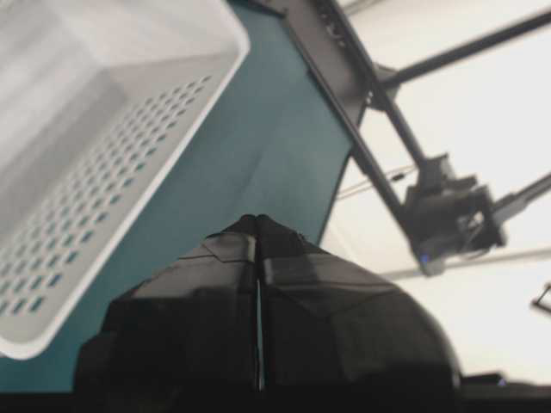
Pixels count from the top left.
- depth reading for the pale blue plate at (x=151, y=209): not found
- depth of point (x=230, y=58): 431 mm
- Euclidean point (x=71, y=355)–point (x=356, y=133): 533 mm
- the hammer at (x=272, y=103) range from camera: not in this picture
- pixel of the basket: (x=95, y=164)
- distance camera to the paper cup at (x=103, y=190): not in this picture
